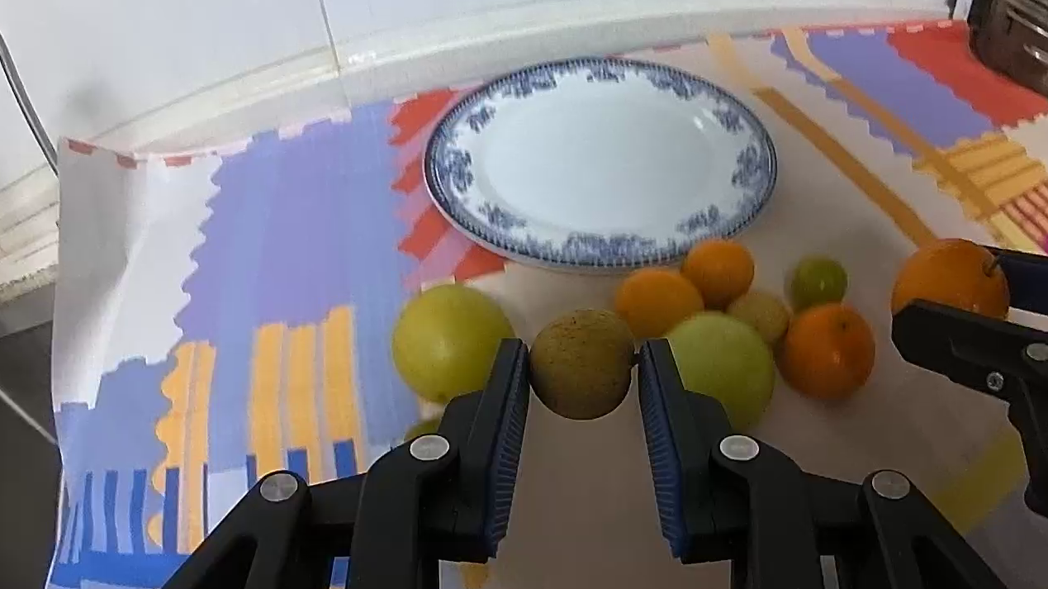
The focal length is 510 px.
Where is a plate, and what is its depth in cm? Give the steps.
Position in the image: (590, 164)
Edge pixels: (424, 163), (775, 163)
Size in the image = 775 − 424 = 351 px
Physical size ≈ 21.5 cm
Distance = focal length × physical size / size in the image = 510 × 21.5 / 351 = 31.2 cm
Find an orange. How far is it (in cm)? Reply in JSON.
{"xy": [825, 358], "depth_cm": 17.8}
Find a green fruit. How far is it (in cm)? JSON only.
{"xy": [448, 332], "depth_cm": 17.4}
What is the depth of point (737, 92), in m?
0.383
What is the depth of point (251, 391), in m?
0.197
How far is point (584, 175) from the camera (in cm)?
30.4
